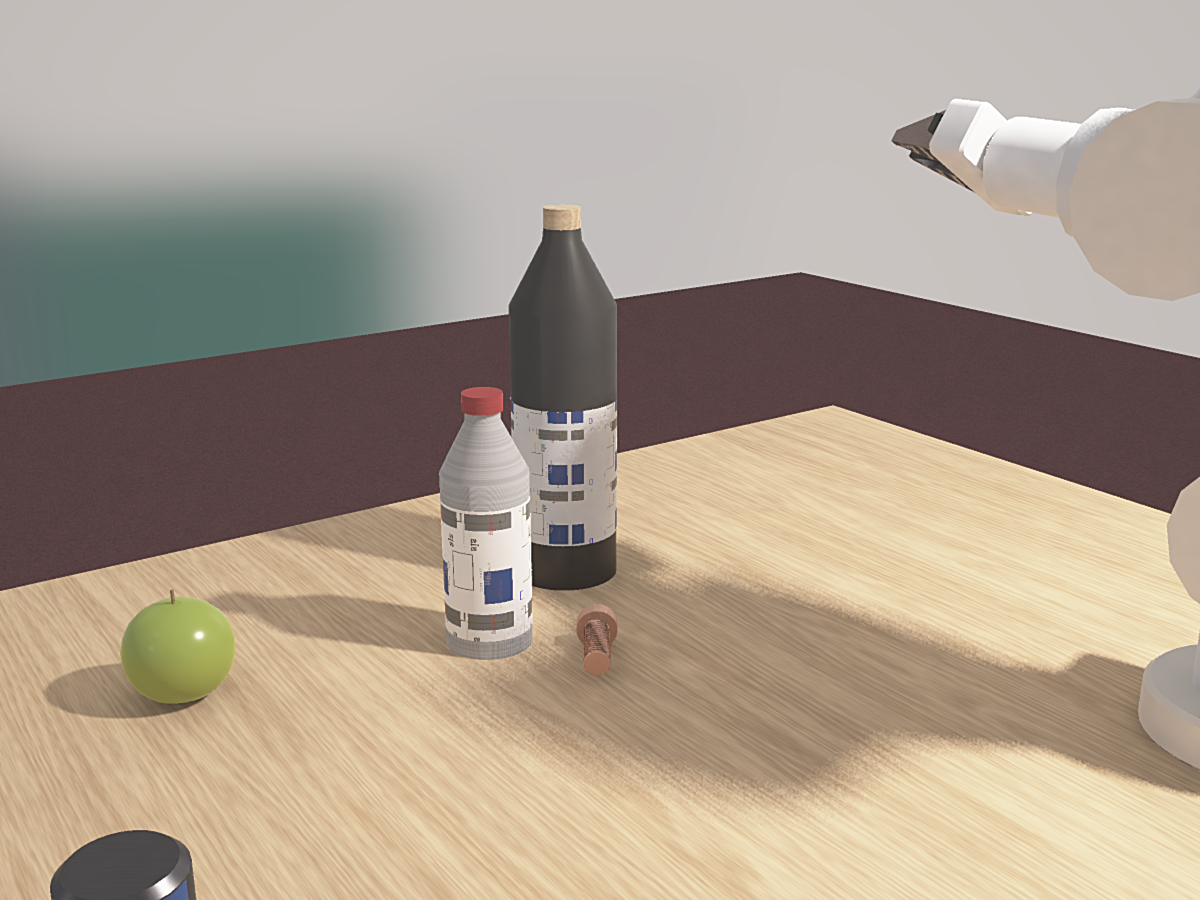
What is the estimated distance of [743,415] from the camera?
14.621 ft

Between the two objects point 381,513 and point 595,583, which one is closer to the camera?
point 595,583

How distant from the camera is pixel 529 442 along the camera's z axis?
105.1 centimetres

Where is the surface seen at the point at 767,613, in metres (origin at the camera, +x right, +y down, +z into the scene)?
(0.134, 0.131, 1.039)

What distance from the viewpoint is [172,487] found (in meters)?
3.777

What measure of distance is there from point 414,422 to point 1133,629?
3542mm

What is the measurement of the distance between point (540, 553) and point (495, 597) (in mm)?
132

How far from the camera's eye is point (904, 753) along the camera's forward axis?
840mm

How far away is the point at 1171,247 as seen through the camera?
0.713m

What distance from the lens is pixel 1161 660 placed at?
0.886 meters

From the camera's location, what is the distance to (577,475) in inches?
41.39

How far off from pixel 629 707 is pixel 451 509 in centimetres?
19.0

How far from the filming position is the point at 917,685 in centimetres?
92.6

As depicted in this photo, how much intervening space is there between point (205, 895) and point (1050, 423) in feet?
13.309

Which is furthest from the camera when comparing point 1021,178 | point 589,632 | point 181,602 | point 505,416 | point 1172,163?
point 505,416

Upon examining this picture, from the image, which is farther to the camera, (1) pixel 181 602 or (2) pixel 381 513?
(2) pixel 381 513

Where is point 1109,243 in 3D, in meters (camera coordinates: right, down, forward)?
(0.289, -0.117, 0.736)
